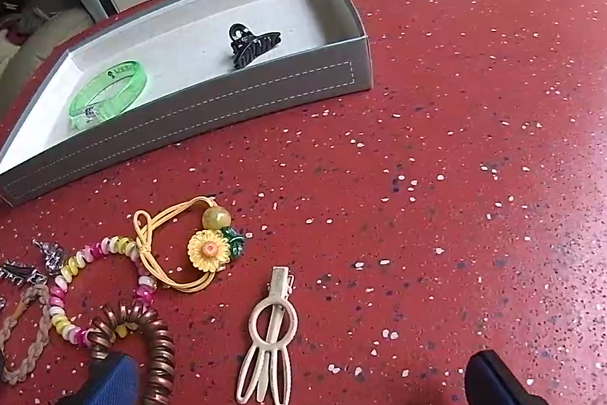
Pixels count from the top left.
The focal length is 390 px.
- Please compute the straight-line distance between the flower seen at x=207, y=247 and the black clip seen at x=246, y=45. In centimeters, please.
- Best guess: 16.1 cm.
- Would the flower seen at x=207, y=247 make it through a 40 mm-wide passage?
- Yes.
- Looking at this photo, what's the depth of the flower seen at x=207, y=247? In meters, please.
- Estimated at 0.165 m.
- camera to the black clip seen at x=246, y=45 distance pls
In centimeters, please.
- Maybe 24.3 cm.
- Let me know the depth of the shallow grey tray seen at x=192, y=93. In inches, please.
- Looks like 7.9 in.
